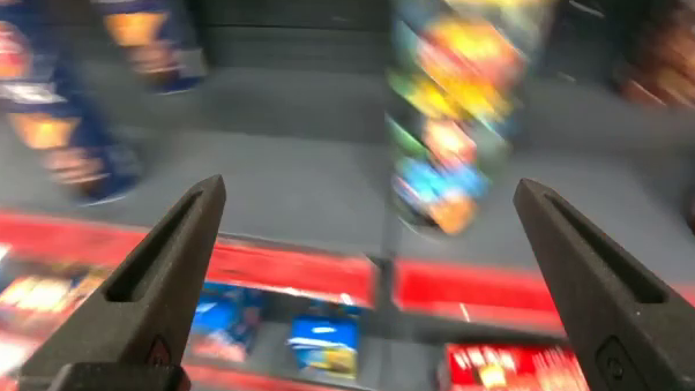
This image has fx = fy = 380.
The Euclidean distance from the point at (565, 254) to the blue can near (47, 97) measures 356mm.
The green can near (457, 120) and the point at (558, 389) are 454mm apart.
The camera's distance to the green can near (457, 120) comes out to 260mm.
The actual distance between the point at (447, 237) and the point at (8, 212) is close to 413mm.
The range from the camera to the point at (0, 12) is 247mm.
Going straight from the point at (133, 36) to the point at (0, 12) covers 203mm.
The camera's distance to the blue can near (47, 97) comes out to 289mm.
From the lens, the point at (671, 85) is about 417mm away.
